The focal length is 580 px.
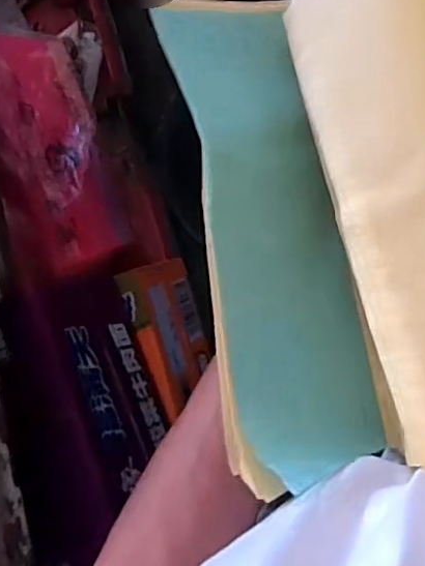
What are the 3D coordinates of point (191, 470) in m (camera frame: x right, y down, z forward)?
(-0.007, 0.094, 0.346)

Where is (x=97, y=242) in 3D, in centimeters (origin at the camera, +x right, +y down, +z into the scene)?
(-14.3, -6.1, 80.7)

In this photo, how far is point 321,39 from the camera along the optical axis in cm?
31.0

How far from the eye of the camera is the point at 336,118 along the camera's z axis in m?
0.306

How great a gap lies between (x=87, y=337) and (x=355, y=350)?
33.7 centimetres

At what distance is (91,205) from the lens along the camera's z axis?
2.649ft

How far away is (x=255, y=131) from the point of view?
337 millimetres

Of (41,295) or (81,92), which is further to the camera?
(81,92)

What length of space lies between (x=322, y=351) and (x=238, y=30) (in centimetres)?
20.6

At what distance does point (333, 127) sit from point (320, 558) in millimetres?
202

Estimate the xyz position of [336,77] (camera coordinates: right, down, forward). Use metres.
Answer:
(0.069, -0.116, 0.305)

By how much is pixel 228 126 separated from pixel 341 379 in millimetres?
161

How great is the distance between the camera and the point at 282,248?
342 mm

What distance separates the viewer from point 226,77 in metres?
0.335

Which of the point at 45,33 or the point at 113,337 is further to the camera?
the point at 45,33

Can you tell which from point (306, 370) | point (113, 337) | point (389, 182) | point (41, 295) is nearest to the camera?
point (389, 182)

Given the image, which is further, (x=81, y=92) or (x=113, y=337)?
(x=81, y=92)

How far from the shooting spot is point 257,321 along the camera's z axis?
0.325 meters

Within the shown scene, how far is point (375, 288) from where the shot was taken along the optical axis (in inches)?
11.95

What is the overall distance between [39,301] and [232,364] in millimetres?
311

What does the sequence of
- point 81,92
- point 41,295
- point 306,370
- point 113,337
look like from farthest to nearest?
1. point 81,92
2. point 113,337
3. point 41,295
4. point 306,370

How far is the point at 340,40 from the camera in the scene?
0.301m

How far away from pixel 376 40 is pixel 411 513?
0.231m
